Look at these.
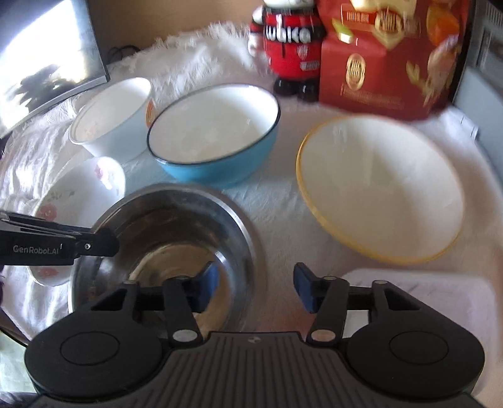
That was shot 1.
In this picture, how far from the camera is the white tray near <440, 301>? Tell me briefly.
Roughly 15 centimeters from the viewpoint.
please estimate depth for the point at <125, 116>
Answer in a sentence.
The point at <125, 116> sits about 34 centimeters away.
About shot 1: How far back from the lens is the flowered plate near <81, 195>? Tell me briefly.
Roughly 28 centimeters.
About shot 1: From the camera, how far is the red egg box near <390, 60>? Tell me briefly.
About 21 centimeters from the camera.
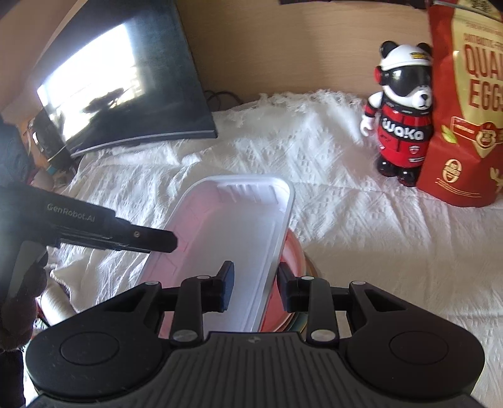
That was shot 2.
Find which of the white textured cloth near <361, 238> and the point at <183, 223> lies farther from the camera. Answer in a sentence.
It's the white textured cloth near <361, 238>.
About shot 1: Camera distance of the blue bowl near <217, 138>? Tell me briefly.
28 centimeters or so.
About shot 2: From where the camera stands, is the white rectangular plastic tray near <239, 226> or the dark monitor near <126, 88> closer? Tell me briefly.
The white rectangular plastic tray.
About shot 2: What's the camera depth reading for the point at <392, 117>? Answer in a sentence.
The depth is 28 centimeters.
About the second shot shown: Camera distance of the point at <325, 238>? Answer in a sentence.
It's about 35 centimeters away.
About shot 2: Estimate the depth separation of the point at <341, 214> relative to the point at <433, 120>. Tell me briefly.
Around 12 centimeters, I think.
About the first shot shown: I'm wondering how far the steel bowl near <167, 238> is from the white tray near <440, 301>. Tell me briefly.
approx 26 centimeters
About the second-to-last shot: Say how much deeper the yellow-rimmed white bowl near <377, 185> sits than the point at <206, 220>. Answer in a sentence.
The gap is 6 centimeters.
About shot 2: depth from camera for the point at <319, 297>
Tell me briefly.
8 centimeters or so.
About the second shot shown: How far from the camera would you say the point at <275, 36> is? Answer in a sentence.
The camera is 36 centimeters from the point at <275, 36>.
